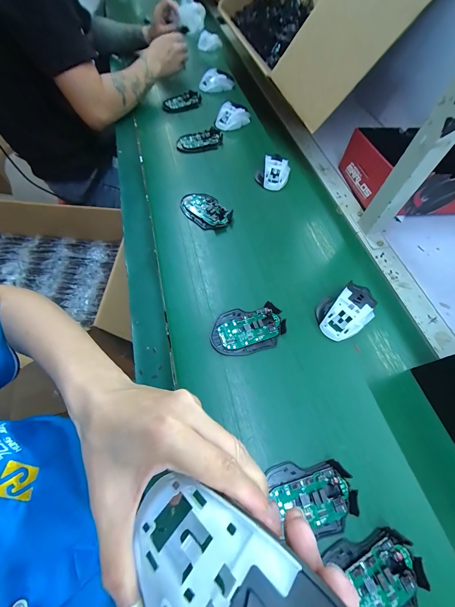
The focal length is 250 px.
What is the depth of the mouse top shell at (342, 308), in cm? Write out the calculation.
Endpoints: (321, 331), (371, 294)
Real size ≈ 10.1 cm
Size in the image = √((371 − 321)² + (331 − 294)²) = 62 px
Depth = focal length × real size ÷ size in the image = 250 × 10.1 ÷ 62 = 40.7 cm
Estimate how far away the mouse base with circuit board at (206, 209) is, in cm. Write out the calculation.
Endpoints: (184, 196), (226, 226)
Real size ≈ 10.7 cm
Size in the image = √((226 − 184)² + (226 − 196)²) = 52 px
Depth = focal length × real size ÷ size in the image = 250 × 10.7 ÷ 52 = 51.4 cm
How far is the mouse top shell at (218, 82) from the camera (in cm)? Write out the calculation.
Endpoints: (199, 83), (234, 83)
Real size ≈ 10.5 cm
Size in the image = 234 − 199 = 35 px
Depth = focal length × real size ÷ size in the image = 250 × 10.5 ÷ 35 = 75.0 cm
